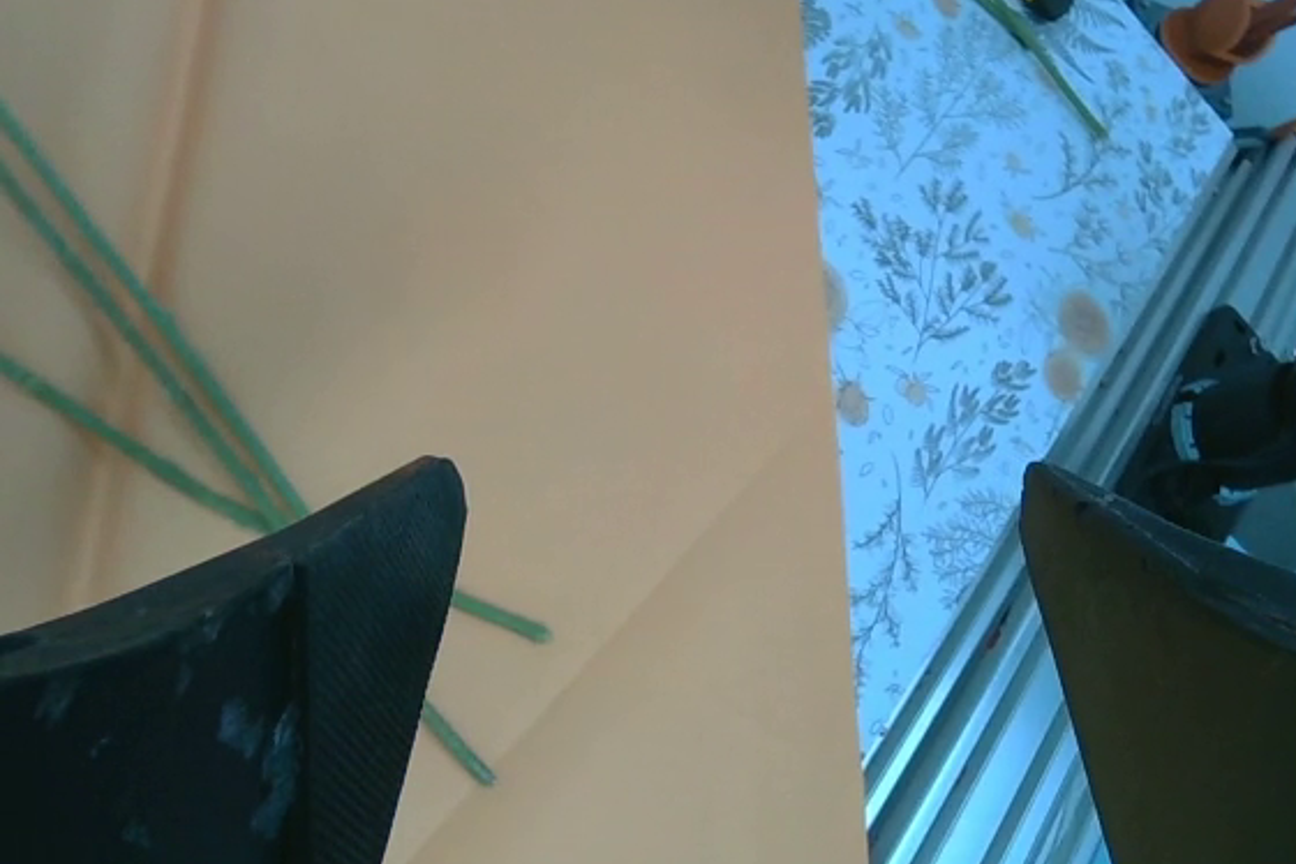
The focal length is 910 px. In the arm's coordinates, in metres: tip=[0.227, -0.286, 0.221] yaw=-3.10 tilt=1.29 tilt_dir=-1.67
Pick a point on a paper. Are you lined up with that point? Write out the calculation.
Paper: pixel (495, 211)
Spot straight below the gripper: (491, 611)
Gap right in the picture ≈ -0.015 m
Gap up in the picture ≈ 0.159 m
Picture right, in the arm's axes = (cos(yaw), sin(yaw)) = (cos(-3.10), sin(-3.10)) = (-0.999, -0.042)
Picture up, in the arm's axes = (-sin(yaw), cos(yaw)) = (0.042, -0.999)
Move = gap right × picture right + gap up × picture up = -0.015 × (-0.999, -0.042) + 0.159 × (0.042, -0.999) = (0.022, -0.158) m
Target = tip + move = (0.227, -0.286) + (0.022, -0.158) = (0.249, -0.444) m
Distance to move = √(0.022² + (-0.158)²) = 0.160 m
Lined up (within 0.02 m)? 0.160 ≥ 0.02, so no
